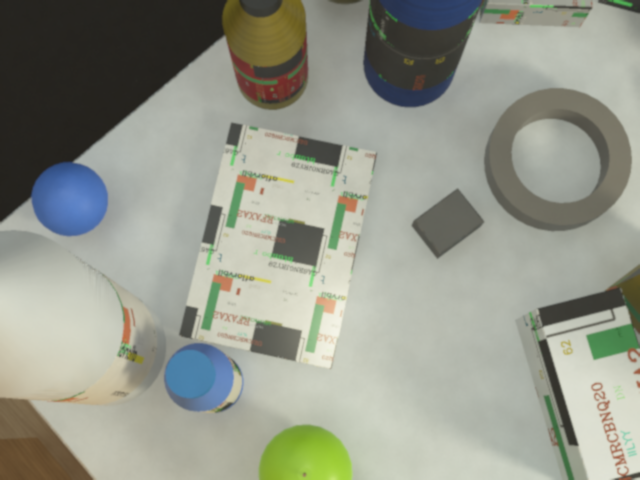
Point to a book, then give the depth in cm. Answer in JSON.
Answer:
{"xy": [279, 245], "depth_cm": 71.1}

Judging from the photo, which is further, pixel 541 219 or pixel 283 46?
pixel 541 219

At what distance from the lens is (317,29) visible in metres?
0.759

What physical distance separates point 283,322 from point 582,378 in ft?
0.728

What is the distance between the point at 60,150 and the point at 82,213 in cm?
75.8

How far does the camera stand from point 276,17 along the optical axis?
61.8 centimetres

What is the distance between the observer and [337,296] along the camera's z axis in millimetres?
703

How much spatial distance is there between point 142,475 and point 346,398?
0.538 feet

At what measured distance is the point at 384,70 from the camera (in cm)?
69.1

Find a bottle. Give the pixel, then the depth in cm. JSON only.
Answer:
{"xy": [203, 379], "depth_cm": 57.4}

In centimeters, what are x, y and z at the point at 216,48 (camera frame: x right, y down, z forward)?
(-8.5, -15.8, 75.6)

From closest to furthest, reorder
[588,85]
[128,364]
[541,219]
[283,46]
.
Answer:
[128,364] → [283,46] → [541,219] → [588,85]

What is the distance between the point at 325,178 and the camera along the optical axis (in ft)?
2.366

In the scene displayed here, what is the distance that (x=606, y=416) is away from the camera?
624mm

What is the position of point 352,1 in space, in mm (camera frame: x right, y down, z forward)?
(26, -190, 732)

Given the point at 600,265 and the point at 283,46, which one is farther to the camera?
the point at 600,265

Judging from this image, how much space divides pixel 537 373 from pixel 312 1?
1.155ft

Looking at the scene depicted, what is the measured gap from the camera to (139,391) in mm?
684

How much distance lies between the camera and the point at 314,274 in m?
0.706
